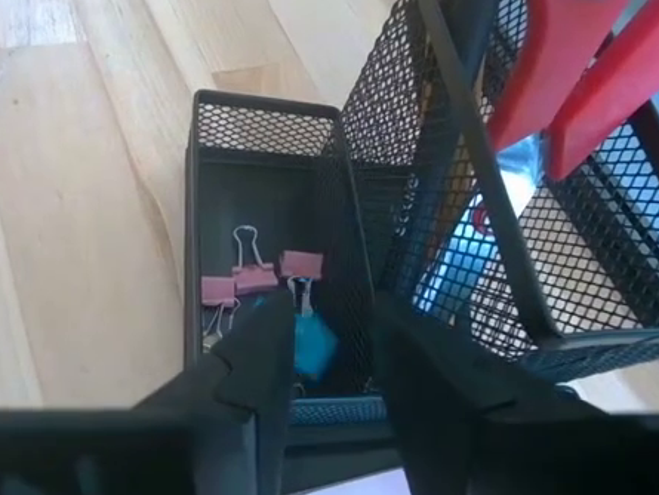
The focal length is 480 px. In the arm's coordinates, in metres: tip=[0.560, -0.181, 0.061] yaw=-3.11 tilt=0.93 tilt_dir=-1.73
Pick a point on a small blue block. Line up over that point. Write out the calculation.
Small blue block: pixel (310, 343)
Where the gripper would land: (272, 393)
Gap right in the image ≈ 0.013 m
Gap up in the image ≈ 0.018 m
Image right, in the arm's axes = (cos(yaw), sin(yaw)) = (cos(-3.11), sin(-3.11)) = (-1.000, -0.032)
Image up, in the arm's axes = (-sin(yaw), cos(yaw)) = (0.032, -1.000)
Move = gap right × image right + gap up × image up = 0.013 × (-1.000, -0.032) + 0.018 × (0.032, -1.000) = (-0.012, -0.018) m
Target = tip + move = (0.560, -0.181) + (-0.012, -0.018) = (0.548, -0.199) m
Distance to move = √((-0.012)² + (-0.018)²) = 0.022 m
Lined up before the move (within 0.02 m)? 0.022 ≥ 0.02, so no
